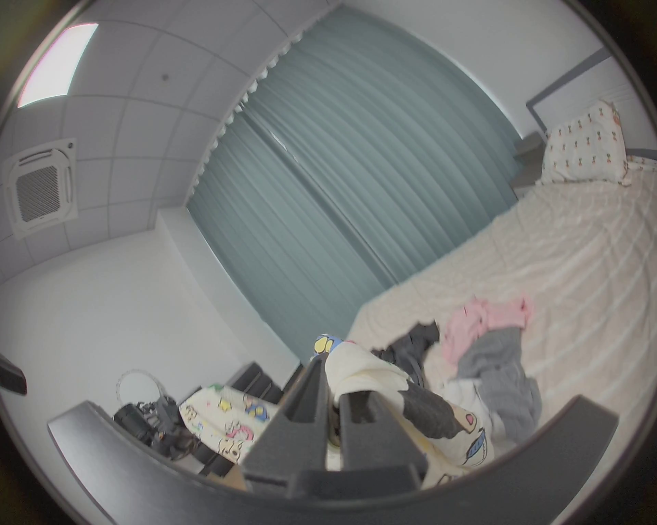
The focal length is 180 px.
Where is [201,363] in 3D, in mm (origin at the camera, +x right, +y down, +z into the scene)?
(-1465, 1169, 1607)

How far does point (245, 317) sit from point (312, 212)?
1.530 m

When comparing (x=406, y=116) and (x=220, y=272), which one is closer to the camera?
(x=406, y=116)

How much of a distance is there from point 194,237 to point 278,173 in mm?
1547

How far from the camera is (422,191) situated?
4.018 ft

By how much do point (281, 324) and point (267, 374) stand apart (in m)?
0.640

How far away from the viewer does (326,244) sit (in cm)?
162.7

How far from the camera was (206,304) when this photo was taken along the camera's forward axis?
1.854 meters

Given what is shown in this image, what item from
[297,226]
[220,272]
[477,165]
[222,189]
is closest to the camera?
[477,165]

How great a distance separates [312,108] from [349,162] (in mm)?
644

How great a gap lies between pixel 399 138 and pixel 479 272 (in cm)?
114.2

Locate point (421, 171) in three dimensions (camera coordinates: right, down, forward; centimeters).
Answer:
(72.2, -71.1, 118.2)

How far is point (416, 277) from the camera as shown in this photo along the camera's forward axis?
1.154 metres

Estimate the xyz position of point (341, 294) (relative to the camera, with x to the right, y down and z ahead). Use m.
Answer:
(0.133, 0.312, 1.729)

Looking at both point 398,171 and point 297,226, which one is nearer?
point 398,171

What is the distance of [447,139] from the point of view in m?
1.029

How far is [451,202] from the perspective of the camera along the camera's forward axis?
3.842ft

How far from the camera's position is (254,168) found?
5.367 feet

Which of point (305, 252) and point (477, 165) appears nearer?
point (477, 165)

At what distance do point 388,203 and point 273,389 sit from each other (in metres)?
2.268

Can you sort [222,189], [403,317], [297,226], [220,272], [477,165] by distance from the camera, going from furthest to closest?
1. [220,272]
2. [222,189]
3. [297,226]
4. [477,165]
5. [403,317]

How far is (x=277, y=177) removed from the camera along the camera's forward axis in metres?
1.589

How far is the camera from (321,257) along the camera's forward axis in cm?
168.7
